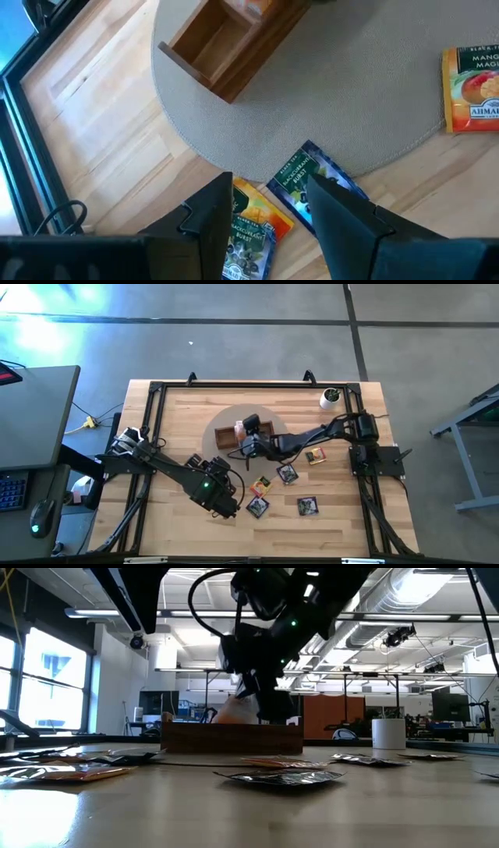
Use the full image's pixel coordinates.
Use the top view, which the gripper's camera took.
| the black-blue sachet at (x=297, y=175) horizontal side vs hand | right |
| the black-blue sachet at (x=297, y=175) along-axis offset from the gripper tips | 0.13 m |
